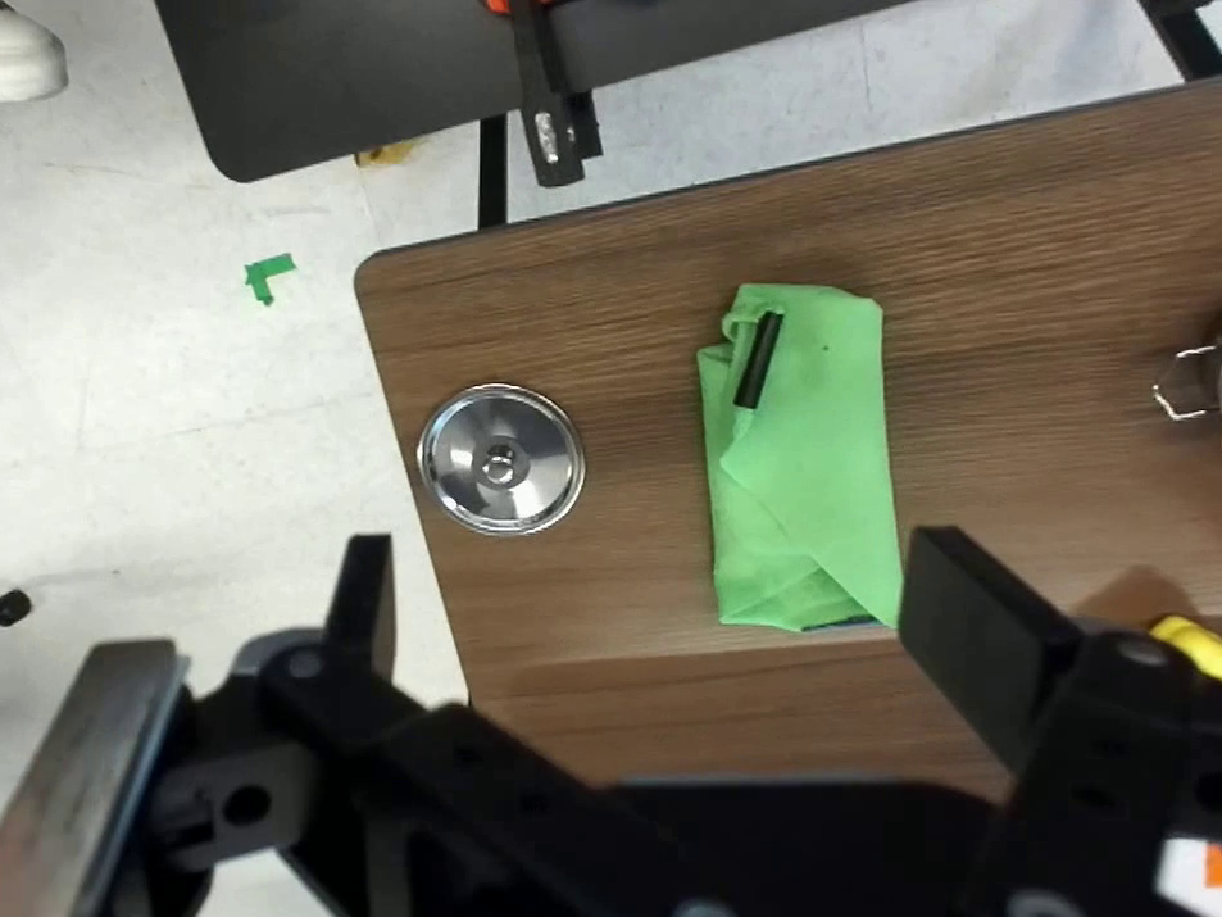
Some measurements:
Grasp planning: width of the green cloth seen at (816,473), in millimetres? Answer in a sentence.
To fit around the green cloth seen at (816,473), the fingers should spread 97 millimetres.
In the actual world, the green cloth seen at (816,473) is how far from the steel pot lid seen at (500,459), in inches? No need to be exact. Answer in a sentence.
Measured point to point, the green cloth seen at (816,473) and the steel pot lid seen at (500,459) are 7 inches apart.
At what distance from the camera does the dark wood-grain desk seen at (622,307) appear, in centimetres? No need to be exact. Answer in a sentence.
The dark wood-grain desk seen at (622,307) appears at a camera distance of 52 centimetres.
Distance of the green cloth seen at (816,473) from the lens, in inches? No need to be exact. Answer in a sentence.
The green cloth seen at (816,473) has a depth from the camera of 21 inches.
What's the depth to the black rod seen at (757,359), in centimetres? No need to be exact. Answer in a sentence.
The distance from the camera to the black rod seen at (757,359) is 49 centimetres.
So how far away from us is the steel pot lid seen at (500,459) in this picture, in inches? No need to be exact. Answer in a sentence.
The estimated depth of the steel pot lid seen at (500,459) from the camera is 22 inches.
